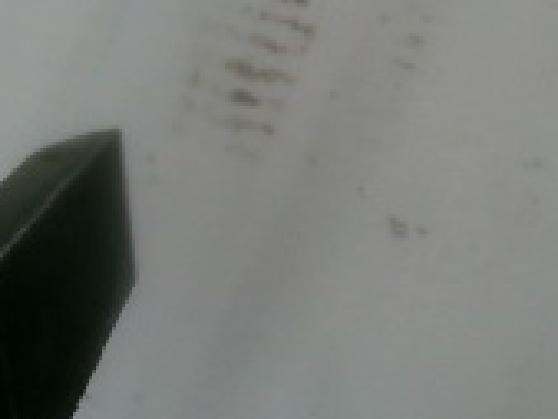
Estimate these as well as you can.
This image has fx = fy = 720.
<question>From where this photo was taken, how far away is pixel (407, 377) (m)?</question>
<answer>0.286</answer>
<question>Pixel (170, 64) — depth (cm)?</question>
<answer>28.9</answer>
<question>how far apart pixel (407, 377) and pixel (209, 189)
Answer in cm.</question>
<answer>10.8</answer>
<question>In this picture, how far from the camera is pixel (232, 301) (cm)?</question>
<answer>29.1</answer>
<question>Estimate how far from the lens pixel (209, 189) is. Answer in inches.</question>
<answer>11.4</answer>
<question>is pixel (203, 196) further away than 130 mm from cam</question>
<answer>yes</answer>
